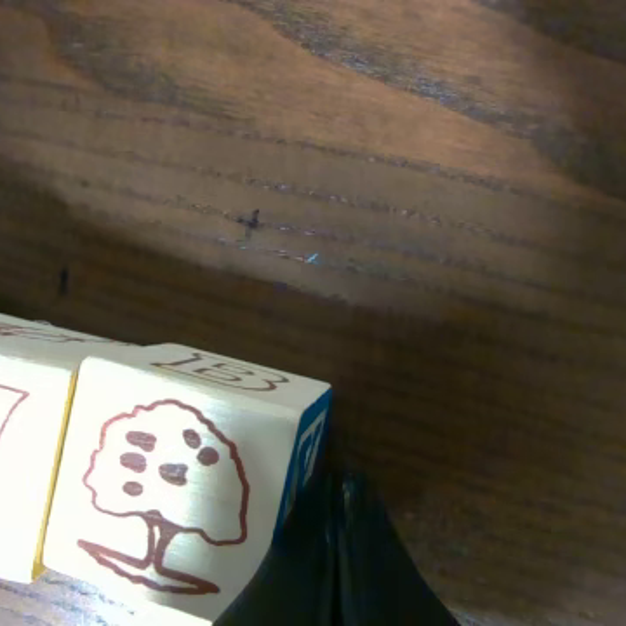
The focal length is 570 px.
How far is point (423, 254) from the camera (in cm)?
9.6
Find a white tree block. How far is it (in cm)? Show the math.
Location: (192, 451)
Opposite edges: (63, 455), (289, 504)
Apparent size = √((289 - 63)² + (504 - 455)²) = 231 px
Actual size ≈ 3.0 cm
Depth = focal length · actual size / apparent size = 570 · 3.0 / 231 = 7.4 cm
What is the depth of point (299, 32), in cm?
9.9
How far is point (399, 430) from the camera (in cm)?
9.7
